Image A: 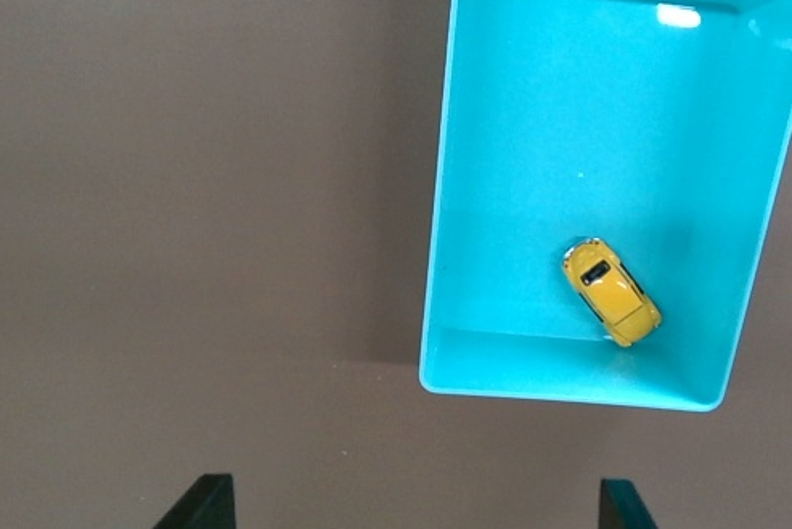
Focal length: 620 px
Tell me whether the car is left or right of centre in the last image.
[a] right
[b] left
a
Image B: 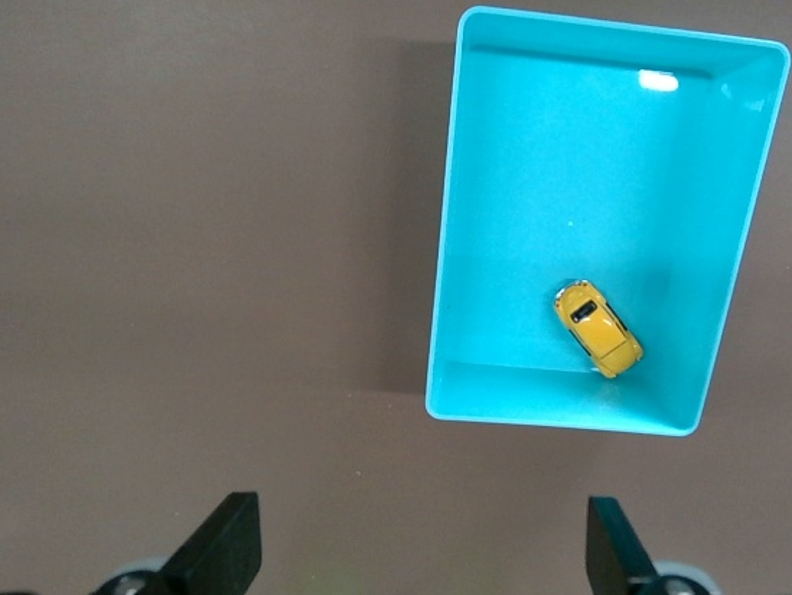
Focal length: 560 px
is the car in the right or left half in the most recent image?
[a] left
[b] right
b
